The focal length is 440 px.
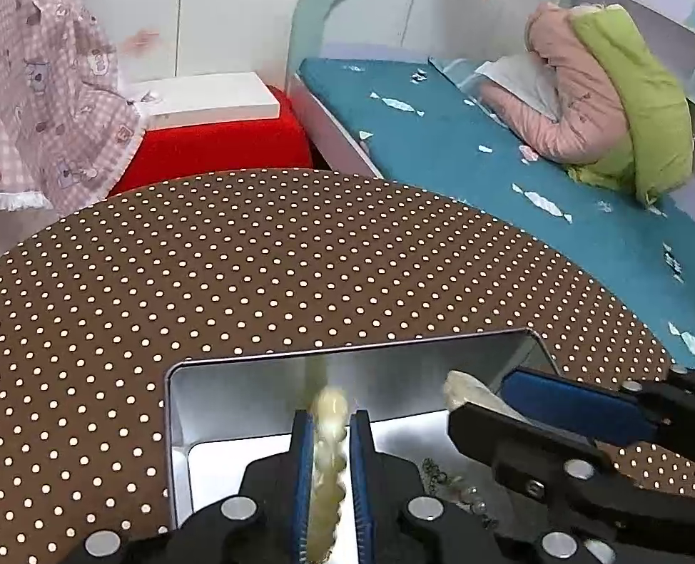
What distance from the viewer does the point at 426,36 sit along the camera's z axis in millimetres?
1449

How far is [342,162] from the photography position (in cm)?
111.4

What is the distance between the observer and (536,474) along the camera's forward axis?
0.315ft

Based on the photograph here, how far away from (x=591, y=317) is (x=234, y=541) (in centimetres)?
29.7

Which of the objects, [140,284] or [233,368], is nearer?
[233,368]

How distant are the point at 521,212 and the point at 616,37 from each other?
707mm

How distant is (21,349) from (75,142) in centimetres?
96.0

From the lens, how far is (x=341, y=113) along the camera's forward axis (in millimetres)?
1115

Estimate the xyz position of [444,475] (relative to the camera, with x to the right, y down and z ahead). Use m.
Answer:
(0.045, 0.087, 0.182)

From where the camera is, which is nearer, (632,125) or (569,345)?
(569,345)

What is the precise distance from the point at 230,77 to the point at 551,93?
1.000 meters

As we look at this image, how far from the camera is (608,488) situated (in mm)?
79

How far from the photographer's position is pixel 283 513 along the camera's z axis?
7.7cm

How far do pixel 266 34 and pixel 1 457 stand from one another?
4.711 ft

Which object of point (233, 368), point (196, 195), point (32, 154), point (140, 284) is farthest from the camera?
point (32, 154)

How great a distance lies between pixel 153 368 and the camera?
0.648ft

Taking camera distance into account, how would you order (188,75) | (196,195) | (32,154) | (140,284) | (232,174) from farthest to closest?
(188,75) > (32,154) > (232,174) > (196,195) > (140,284)

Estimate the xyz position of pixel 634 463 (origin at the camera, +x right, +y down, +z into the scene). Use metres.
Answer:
(0.175, 0.105, 0.205)

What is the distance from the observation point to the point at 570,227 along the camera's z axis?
3.059 feet

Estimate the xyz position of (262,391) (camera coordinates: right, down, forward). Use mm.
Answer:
(-30, 39, 150)

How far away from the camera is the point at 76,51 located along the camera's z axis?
0.797 m

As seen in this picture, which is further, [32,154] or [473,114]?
[473,114]

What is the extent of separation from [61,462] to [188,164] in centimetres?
108.2
